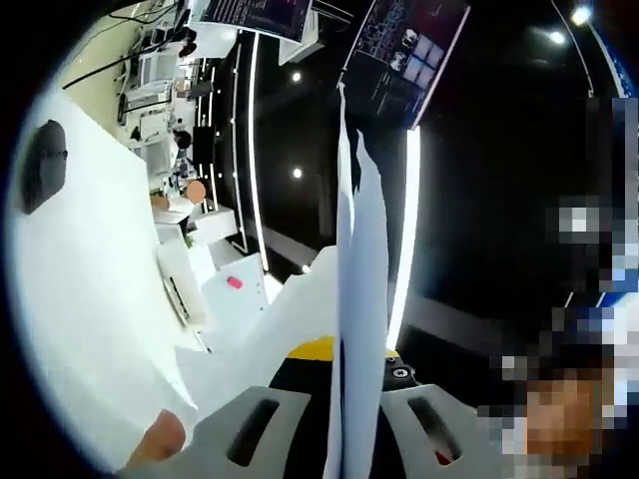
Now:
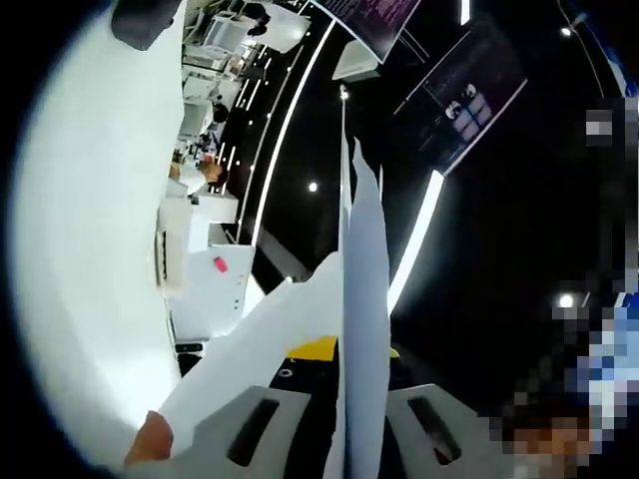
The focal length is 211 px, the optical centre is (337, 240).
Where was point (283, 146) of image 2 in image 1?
[255, 145]
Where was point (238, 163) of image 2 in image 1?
[220, 175]
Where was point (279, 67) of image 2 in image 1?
[224, 73]
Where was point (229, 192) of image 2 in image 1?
[221, 205]
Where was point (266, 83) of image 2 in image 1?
[218, 92]
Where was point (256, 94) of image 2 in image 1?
[212, 106]
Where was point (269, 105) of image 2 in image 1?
[228, 111]
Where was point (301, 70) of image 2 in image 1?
[246, 67]
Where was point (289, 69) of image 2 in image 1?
[235, 71]
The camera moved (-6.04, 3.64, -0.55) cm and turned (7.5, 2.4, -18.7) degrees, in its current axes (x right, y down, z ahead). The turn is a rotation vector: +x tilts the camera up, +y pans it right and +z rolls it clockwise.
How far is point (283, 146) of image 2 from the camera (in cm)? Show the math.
In image 1: (255, 145)
Lens distortion: too large to triangulate
Estimated depth: about 400.9 cm
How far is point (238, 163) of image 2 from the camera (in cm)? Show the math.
In image 1: (220, 175)
Lens distortion: too large to triangulate
Estimated depth: about 588.3 cm
